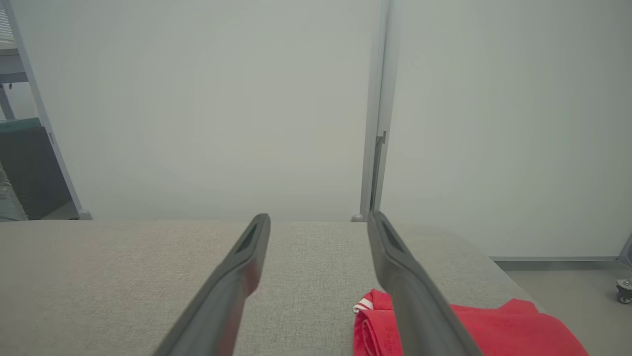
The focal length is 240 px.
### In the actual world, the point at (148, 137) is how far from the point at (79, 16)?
Estimated: 0.343 meters.

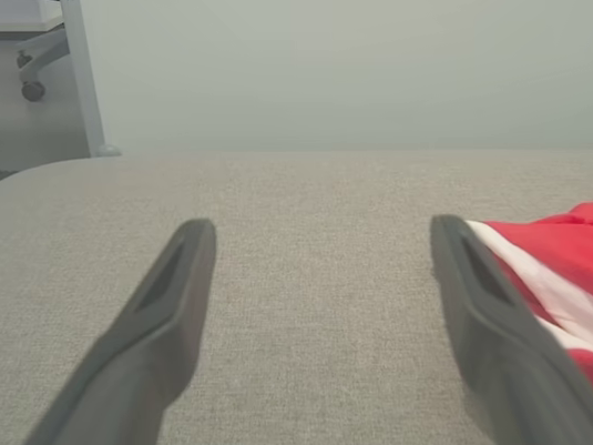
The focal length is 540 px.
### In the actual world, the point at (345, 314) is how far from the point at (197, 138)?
Estimated: 0.635 meters.

